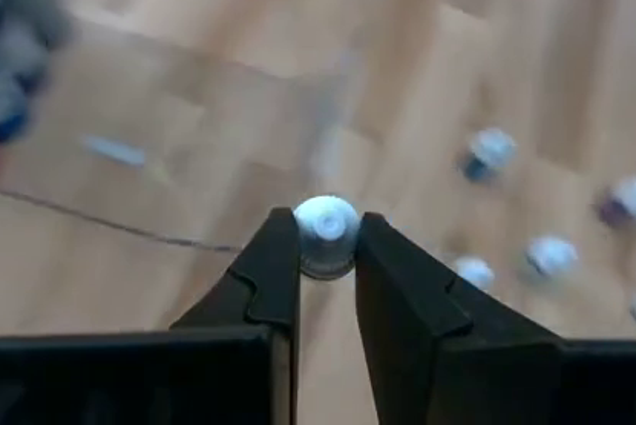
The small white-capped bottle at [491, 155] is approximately 2.5 cm in width.
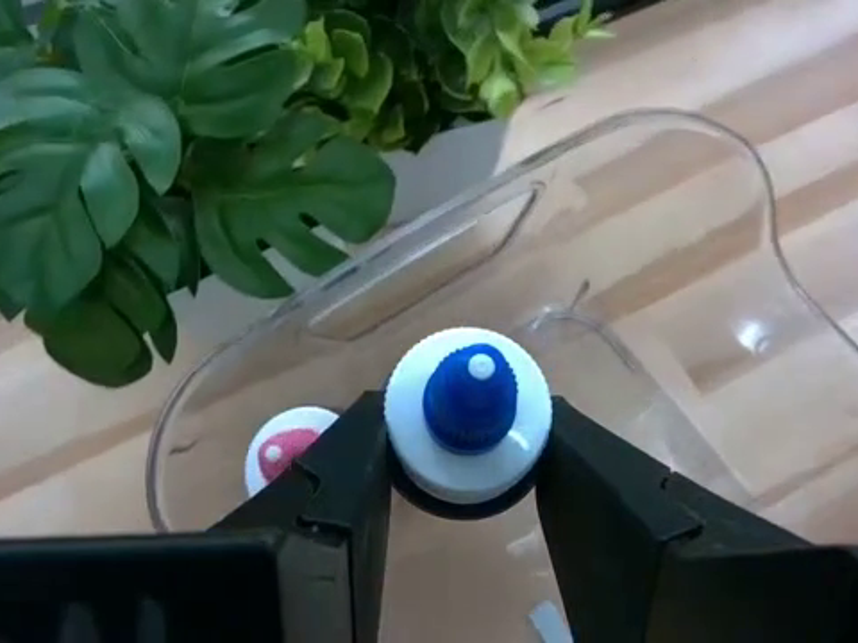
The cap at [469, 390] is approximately 1.5 cm in width.
